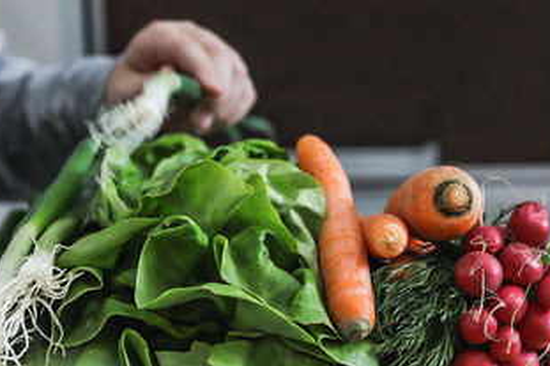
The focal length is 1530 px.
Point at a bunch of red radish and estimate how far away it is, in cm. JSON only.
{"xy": [520, 310], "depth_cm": 98.3}
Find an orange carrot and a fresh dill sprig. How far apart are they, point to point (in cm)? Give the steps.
Orange carrot: at (340, 243), depth ≈ 102.7 cm
Fresh dill sprig: at (416, 322), depth ≈ 98.6 cm
Gap across the image ≈ 7.0 cm
Depth gap = 102.7 − 98.6 = 4.1 cm
Straight-line distance = √(gap across the image² + depth gap²) = √(7.0² + 4.1²) = 8.1 cm
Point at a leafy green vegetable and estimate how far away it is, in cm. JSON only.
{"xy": [209, 283], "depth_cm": 96.4}
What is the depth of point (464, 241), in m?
1.023
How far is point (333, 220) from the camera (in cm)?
105.1
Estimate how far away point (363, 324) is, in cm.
97.1
